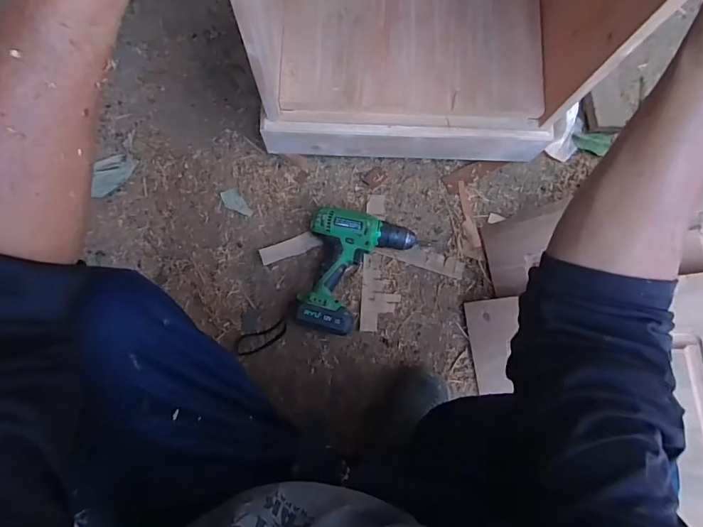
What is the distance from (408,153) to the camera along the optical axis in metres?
0.736

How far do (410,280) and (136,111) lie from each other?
1.966 ft

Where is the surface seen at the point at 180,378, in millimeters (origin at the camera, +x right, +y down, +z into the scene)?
(-152, 102, 377)

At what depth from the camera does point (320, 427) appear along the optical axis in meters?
0.719

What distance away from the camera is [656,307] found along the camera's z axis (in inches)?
12.00

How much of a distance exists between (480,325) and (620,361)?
1.380ft

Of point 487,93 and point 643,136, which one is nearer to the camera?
point 643,136

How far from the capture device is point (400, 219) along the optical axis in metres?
0.785

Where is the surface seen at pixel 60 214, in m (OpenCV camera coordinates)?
(-0.171, -0.029, 0.250)

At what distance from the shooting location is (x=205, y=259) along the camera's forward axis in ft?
2.484

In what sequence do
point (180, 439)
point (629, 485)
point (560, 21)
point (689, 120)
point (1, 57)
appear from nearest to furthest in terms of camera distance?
point (1, 57)
point (629, 485)
point (689, 120)
point (180, 439)
point (560, 21)

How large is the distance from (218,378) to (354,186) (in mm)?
480

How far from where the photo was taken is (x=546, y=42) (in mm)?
679

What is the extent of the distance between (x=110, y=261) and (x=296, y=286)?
13.27 inches

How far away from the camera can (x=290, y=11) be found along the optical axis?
681 millimetres

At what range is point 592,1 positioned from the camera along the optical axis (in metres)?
0.564

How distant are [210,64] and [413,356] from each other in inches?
26.26

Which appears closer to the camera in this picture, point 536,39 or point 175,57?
point 536,39

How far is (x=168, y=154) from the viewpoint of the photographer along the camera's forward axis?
78.2cm

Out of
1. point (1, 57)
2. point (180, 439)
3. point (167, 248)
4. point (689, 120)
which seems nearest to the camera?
point (1, 57)

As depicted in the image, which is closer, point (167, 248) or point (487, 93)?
point (487, 93)

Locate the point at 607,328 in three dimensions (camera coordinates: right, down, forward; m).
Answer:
(0.187, 0.047, 0.310)

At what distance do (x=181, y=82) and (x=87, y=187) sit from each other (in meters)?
0.629
